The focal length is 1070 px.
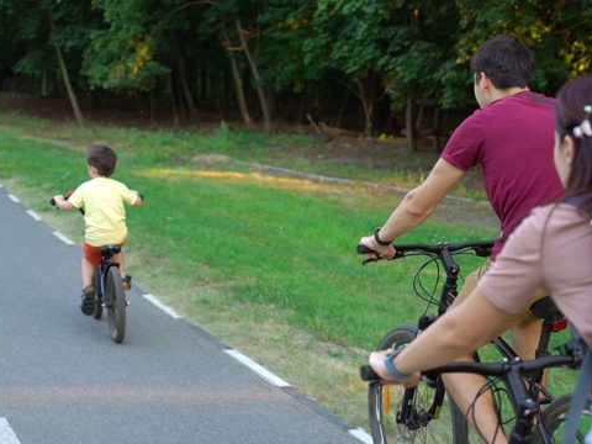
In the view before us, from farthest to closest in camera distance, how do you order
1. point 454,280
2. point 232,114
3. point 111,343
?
point 232,114 > point 111,343 > point 454,280

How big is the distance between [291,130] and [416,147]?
1000 cm

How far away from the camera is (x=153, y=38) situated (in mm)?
42787

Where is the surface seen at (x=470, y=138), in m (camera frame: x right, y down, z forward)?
(0.71, -0.34, 4.36)

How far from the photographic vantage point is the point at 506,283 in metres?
2.73

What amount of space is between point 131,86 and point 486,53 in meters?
38.0

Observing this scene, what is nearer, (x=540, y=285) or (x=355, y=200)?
(x=540, y=285)

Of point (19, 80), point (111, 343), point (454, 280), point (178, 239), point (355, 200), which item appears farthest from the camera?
point (19, 80)

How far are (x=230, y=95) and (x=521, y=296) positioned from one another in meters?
61.9

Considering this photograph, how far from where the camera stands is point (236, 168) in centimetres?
2782

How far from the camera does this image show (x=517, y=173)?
4.33 meters

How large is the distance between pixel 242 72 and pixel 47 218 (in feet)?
123

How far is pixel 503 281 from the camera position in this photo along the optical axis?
2.74 m

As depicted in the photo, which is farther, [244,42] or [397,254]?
[244,42]

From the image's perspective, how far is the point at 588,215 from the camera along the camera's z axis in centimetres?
259

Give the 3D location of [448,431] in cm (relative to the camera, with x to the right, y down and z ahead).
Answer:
(69, 95, 488)

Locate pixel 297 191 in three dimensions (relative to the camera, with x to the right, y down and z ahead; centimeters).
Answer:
(4, -60, 2131)

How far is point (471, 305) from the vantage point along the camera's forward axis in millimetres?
2827

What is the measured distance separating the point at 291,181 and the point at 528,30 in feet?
19.6

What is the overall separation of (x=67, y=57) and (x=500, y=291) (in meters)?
52.9

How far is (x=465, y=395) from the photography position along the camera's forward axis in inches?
168

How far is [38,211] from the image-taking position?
660 inches
